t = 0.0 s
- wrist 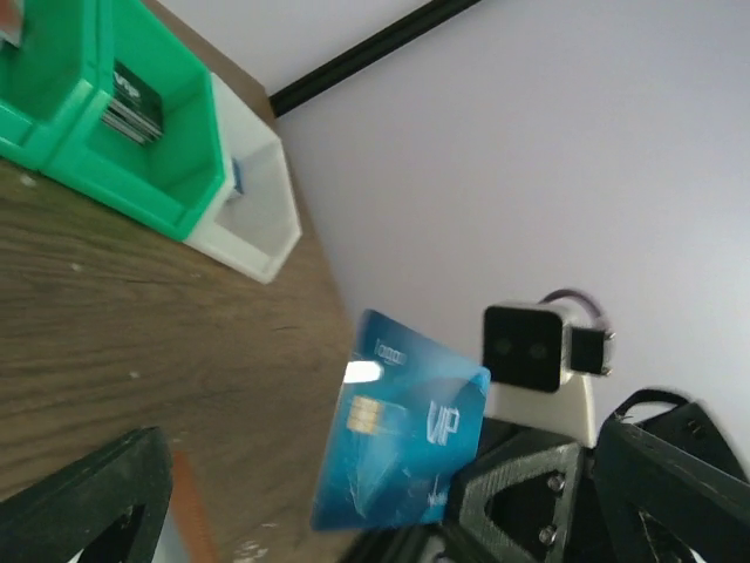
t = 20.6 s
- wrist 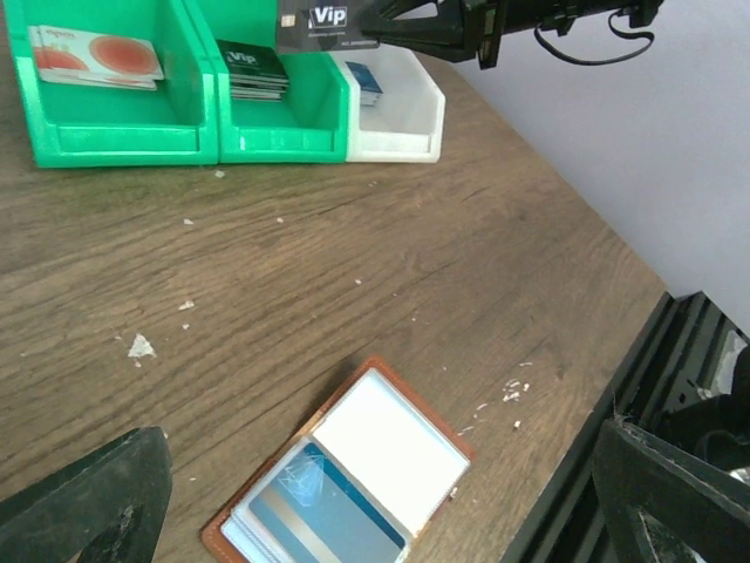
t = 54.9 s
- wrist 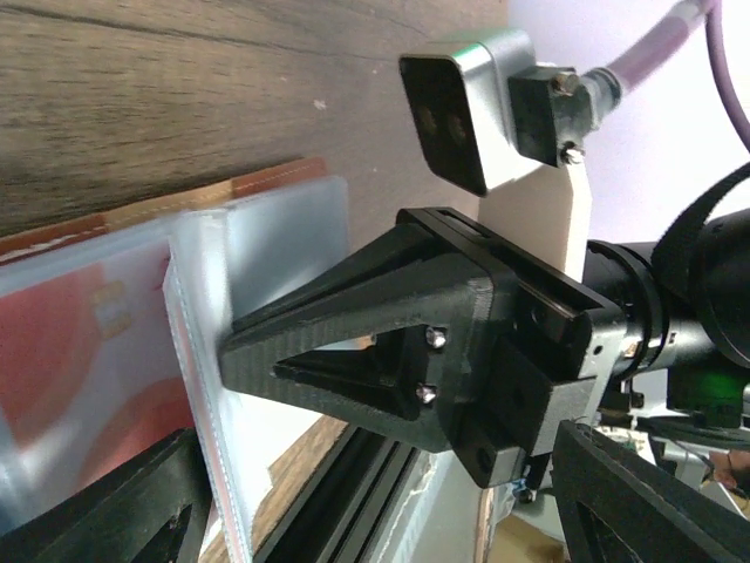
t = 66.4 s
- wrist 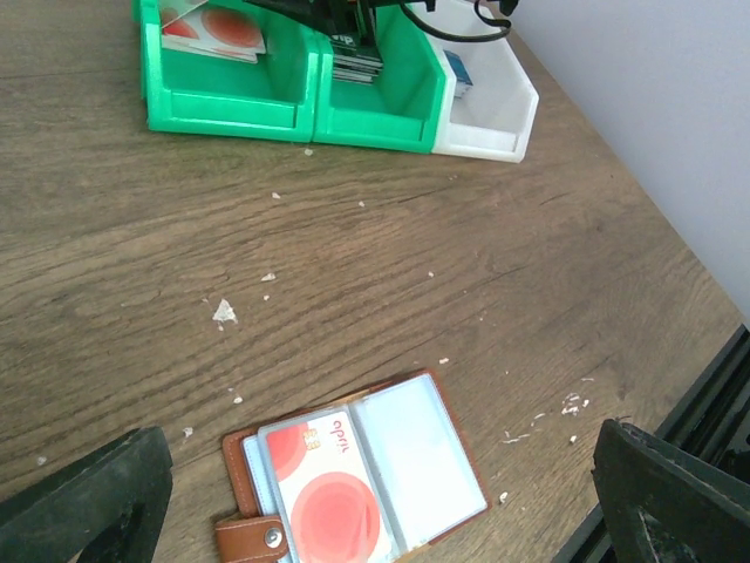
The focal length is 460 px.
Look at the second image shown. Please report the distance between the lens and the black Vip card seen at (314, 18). 333 mm
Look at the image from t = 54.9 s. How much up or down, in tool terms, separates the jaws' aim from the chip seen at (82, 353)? up by 19 mm
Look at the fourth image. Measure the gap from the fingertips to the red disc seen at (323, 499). 192 mm
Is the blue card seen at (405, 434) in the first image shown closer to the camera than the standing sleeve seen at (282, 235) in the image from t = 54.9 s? yes
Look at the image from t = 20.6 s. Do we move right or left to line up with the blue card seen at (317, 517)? left
